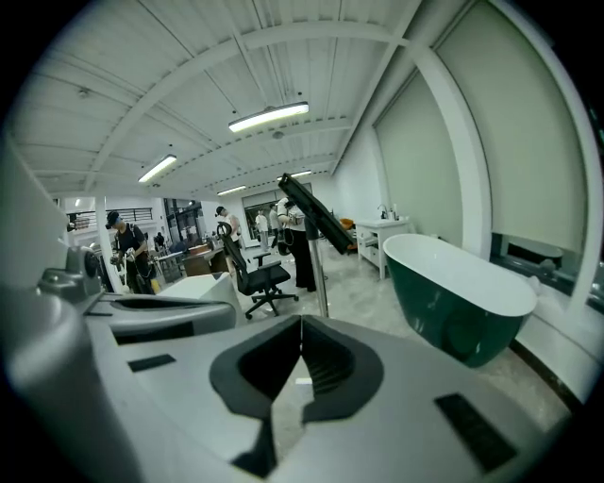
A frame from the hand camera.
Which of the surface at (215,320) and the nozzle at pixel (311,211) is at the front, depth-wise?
The surface at (215,320).

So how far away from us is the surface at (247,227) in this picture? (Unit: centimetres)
About 477.3 centimetres.

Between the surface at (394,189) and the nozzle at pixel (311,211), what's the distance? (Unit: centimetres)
About 247.5 centimetres.

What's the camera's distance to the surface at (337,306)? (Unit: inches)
About 59.6 inches.

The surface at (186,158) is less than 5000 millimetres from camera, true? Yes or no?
Yes.

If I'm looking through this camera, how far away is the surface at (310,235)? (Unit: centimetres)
About 40.5 centimetres.

